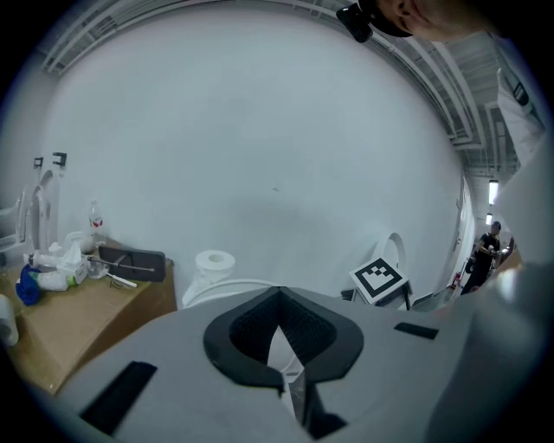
### Where along the depth axis is the point at (175,222), counting from the camera?
roughly 18.2 inches

### Where along the depth axis is the point at (234,235), counting from the camera?
roughly 20.1 inches

### Where along the depth axis is the point at (327,174), counting from the camera?
roughly 21.1 inches

### Where along the depth axis is the point at (182,162), counting from the camera?
roughly 17.1 inches

### Where along the depth axis is the point at (234,203), counting from the camera?
roughly 19.4 inches

### Where along the depth axis is the point at (331,167), counting from the camera?
roughly 21.1 inches

